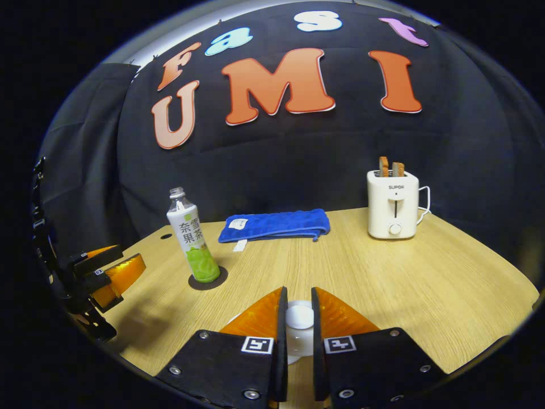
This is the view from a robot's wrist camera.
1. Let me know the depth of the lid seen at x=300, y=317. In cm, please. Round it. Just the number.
10
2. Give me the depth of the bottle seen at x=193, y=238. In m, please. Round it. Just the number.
0.30
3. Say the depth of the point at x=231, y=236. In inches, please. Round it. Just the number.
22
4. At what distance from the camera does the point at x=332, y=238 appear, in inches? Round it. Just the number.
18
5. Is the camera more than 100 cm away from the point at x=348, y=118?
Nope
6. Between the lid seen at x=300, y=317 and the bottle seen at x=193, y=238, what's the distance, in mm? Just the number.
251
